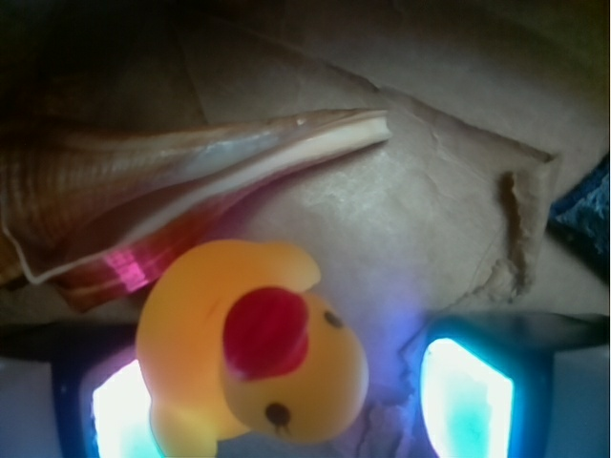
Does point x=446, y=246 fall at a range of less than 100 mm from the camera? Yes or no?
Yes
Find the real distance, not the image one, between point x=227, y=111 and point x=446, y=246. Use mm.
63 mm
What distance is point x=401, y=252 from the camera at (mm)?
76 mm
How far into the scene is point x=227, y=111, counting from the camera (mm)?
75 mm
